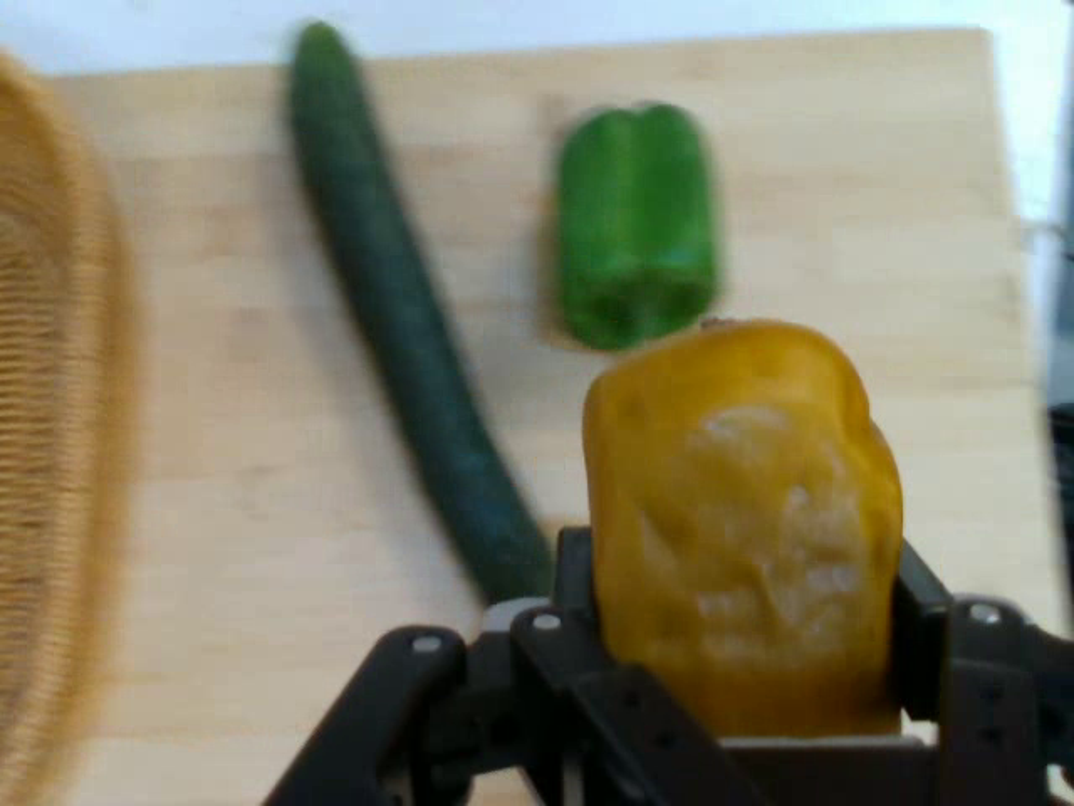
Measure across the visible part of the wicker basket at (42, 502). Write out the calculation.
Physical span ≈ 23.4 cm
Edge pixels: (70, 128), (70, 769)
Span in the image = 769 − 128 = 641 px
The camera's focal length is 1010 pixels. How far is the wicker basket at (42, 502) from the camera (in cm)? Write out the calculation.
Distance = focal length × physical span ÷ span in the image = 1010 × 23.4 ÷ 641 = 36.9 cm
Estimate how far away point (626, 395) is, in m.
0.153
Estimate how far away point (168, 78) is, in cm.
45.6
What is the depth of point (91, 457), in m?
0.331
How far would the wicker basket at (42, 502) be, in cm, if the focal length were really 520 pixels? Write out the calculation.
Distance = focal length × physical span ÷ span in the image = 520 × 23.4 ÷ 641 = 19.0 cm
